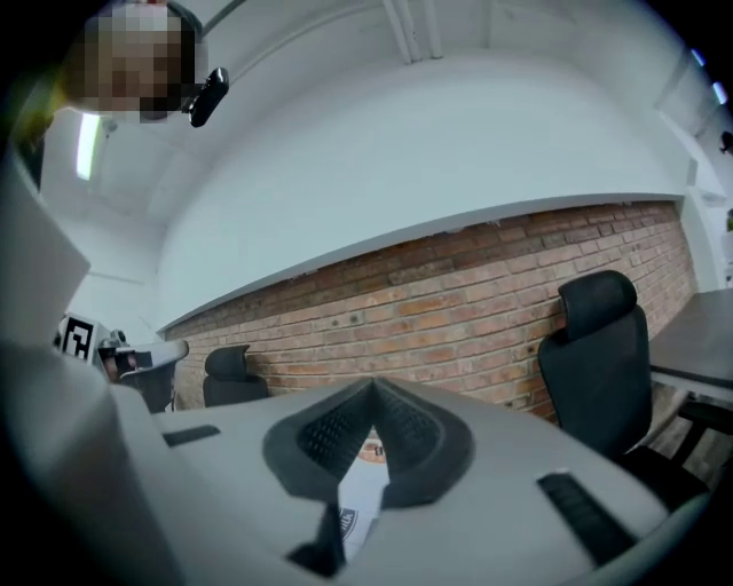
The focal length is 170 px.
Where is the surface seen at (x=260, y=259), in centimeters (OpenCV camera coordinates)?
(-48.9, -13.9, 67.6)

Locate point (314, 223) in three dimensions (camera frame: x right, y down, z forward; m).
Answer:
(-0.216, -0.254, 0.609)

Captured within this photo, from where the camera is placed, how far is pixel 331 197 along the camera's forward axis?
1.983 ft

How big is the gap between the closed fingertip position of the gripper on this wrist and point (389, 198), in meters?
0.559

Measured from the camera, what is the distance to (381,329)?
24.28 inches

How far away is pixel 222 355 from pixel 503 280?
50.00 inches

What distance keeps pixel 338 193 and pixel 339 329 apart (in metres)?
0.526

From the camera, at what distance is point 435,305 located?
0.572 metres

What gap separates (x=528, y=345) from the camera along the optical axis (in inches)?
17.65

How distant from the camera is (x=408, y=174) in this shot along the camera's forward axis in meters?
0.522

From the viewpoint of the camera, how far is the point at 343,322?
2.191 ft

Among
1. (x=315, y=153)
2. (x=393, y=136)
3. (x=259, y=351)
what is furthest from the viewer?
(x=259, y=351)

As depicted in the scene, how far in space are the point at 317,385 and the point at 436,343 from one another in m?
0.514

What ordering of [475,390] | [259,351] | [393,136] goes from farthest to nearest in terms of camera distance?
[259,351], [393,136], [475,390]

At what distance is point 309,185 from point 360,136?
326 millimetres

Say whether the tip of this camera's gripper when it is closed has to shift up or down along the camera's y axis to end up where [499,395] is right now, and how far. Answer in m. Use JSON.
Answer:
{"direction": "down", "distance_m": 0.305}

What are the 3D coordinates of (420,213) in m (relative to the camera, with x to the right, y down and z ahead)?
(0.151, -0.237, 0.489)

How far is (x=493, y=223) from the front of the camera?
541mm

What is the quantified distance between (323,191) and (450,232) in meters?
0.521

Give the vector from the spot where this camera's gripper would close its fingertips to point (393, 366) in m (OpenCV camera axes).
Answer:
(0.086, 0.220, 0.476)

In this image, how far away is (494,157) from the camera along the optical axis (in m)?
0.434

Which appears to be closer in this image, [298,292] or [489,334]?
[489,334]

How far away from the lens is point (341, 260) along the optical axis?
0.651 m

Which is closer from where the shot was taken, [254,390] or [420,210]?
[420,210]

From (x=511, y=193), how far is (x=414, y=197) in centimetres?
31.6

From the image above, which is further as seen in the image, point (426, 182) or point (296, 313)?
point (296, 313)

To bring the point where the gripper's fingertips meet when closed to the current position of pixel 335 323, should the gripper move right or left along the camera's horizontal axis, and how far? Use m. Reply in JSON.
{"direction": "left", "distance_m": 0.140}
